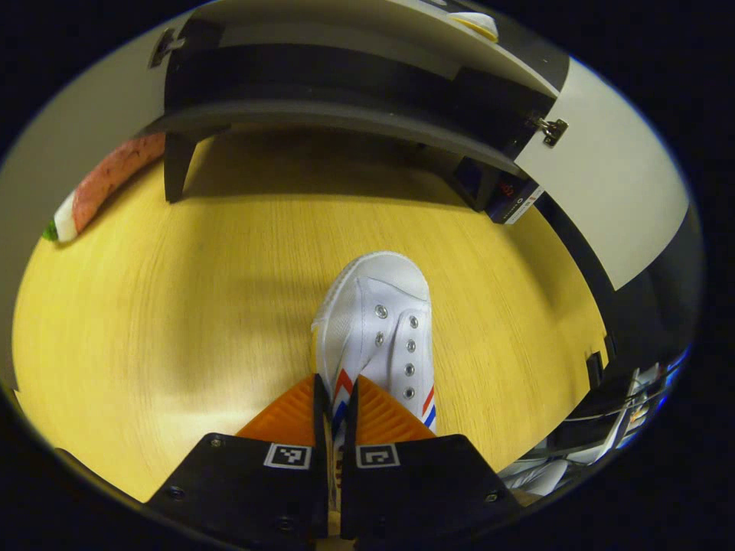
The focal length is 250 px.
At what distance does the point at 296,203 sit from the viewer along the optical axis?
25.1cm

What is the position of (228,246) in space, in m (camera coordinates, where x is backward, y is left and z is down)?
(-0.193, 0.124, -0.030)

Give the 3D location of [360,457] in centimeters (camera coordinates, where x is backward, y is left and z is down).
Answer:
(-6.2, 0.0, 7.1)

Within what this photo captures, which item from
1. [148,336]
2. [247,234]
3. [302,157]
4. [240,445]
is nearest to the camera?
[240,445]

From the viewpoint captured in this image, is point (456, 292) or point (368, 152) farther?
point (368, 152)

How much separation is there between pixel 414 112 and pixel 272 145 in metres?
0.23

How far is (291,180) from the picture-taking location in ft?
0.89

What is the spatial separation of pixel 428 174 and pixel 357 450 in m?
0.44

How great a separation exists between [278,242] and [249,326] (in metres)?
0.09

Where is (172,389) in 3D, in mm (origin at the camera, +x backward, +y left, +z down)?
(-113, 134, 93)

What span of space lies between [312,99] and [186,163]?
0.15 meters

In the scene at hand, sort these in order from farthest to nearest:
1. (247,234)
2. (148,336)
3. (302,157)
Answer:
(302,157), (247,234), (148,336)

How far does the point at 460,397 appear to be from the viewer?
182 millimetres

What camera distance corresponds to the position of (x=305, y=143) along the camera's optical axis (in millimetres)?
344

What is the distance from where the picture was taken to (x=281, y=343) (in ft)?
0.54

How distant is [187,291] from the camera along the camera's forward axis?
0.16m

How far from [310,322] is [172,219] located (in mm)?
190

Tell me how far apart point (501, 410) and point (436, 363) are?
0.345ft

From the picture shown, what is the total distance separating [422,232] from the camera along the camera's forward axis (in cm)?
28.7

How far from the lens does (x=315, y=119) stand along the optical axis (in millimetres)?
165

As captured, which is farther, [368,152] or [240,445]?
[368,152]

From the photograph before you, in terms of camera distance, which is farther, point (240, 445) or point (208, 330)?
point (208, 330)

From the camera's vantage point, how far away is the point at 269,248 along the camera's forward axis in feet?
0.68
